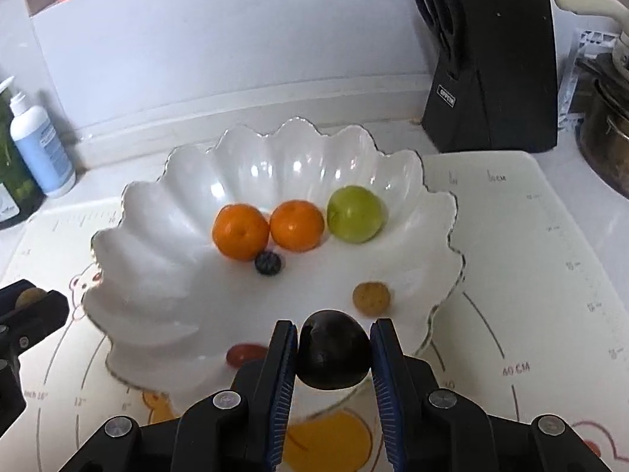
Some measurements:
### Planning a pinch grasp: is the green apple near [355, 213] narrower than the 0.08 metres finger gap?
yep

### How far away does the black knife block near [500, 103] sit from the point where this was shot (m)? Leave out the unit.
0.354

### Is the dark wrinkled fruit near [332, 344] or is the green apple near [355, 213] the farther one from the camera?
green apple

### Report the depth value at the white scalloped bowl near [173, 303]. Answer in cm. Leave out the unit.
27.9

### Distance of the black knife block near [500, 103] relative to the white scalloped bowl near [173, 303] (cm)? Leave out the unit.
38.2

